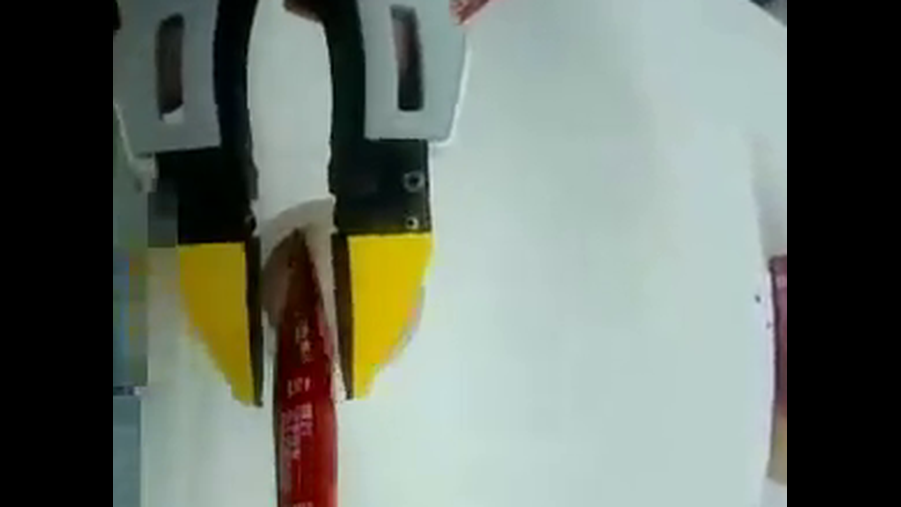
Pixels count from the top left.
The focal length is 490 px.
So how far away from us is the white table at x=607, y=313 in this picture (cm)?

39.5

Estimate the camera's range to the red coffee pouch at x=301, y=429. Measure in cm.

10.9

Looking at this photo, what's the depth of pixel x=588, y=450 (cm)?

36.9

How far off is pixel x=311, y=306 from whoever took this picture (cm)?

12.8

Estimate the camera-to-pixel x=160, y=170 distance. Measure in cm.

9.5

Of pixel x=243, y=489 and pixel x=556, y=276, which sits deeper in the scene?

pixel x=556, y=276

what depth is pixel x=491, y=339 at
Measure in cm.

36.0

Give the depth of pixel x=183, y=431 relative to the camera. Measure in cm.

28.1

